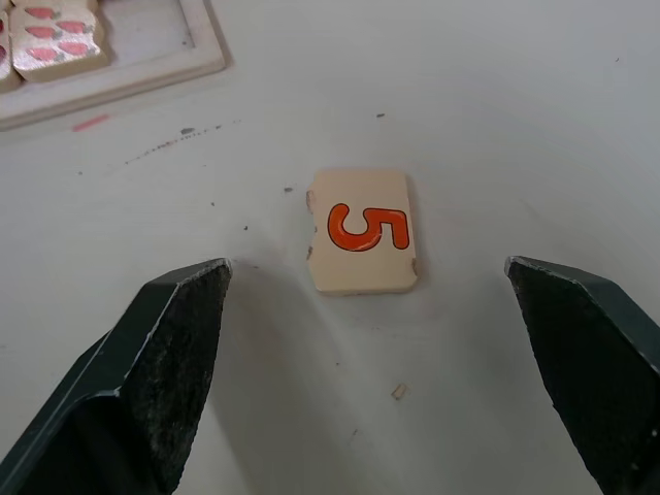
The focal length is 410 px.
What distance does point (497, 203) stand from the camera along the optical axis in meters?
0.11

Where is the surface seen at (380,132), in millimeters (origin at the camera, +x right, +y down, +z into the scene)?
(15, -35, 123)

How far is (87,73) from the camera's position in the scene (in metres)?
0.13

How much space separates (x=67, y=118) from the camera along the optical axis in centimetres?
12.7

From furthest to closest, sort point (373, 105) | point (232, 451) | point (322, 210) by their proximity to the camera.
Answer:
point (373, 105)
point (322, 210)
point (232, 451)

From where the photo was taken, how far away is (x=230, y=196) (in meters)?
0.12

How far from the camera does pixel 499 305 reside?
0.328 feet

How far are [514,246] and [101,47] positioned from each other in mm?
148

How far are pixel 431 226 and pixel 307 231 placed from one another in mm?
34

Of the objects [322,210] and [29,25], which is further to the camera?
[29,25]

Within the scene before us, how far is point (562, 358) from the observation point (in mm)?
77

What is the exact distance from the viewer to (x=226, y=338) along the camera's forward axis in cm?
9.7

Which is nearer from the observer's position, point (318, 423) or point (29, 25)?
point (318, 423)

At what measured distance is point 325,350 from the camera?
0.316 feet

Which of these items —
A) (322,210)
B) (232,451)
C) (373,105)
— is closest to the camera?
(232,451)

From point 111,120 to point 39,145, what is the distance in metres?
0.02

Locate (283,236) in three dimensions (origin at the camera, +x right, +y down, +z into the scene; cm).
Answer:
(-1.3, -0.3, 10.9)

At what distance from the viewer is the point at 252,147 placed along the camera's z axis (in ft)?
0.40

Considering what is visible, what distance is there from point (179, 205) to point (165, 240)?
11 mm

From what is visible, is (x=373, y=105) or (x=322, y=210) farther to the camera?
(x=373, y=105)

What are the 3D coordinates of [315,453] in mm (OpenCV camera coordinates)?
(-3, 45, 87)

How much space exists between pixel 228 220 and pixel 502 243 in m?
0.07

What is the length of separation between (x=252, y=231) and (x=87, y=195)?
0.05 meters
